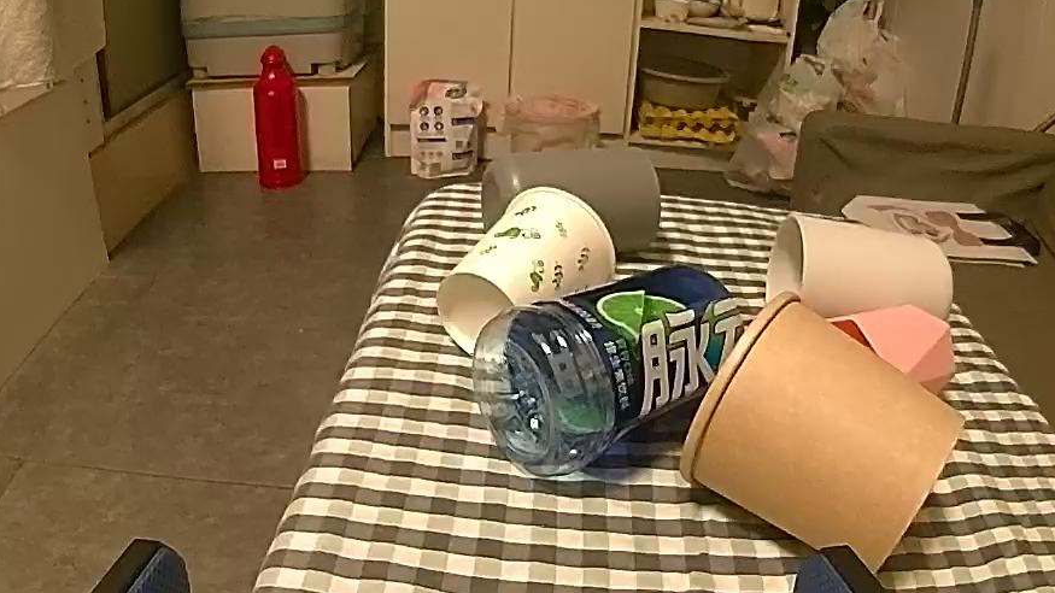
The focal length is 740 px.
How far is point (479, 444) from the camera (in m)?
0.32
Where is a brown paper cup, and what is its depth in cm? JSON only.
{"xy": [807, 430], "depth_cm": 24.1}
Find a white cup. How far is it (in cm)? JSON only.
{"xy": [552, 246], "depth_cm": 37.3}
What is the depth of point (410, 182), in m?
1.98
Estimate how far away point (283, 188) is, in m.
1.93
